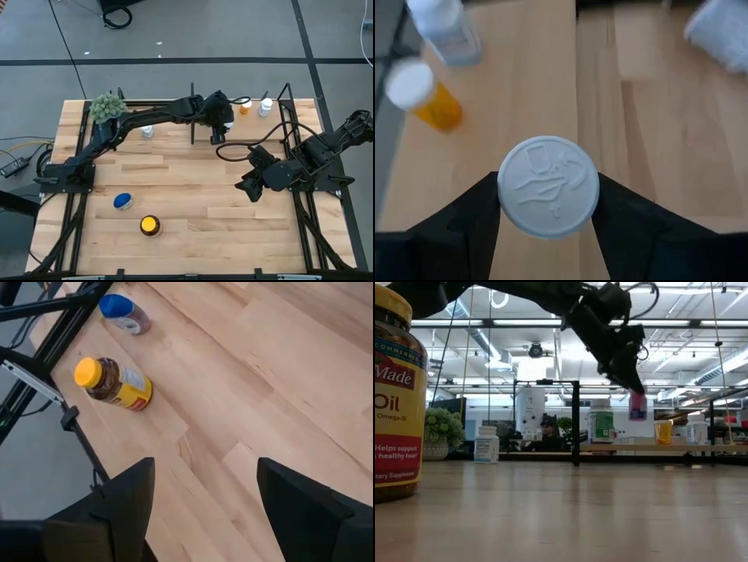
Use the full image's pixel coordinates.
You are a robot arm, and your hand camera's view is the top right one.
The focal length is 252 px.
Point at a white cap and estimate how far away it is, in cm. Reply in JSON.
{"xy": [548, 185], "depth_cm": 9.2}
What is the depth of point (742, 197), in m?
0.224
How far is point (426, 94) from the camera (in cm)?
21.4
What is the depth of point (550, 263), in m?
0.201
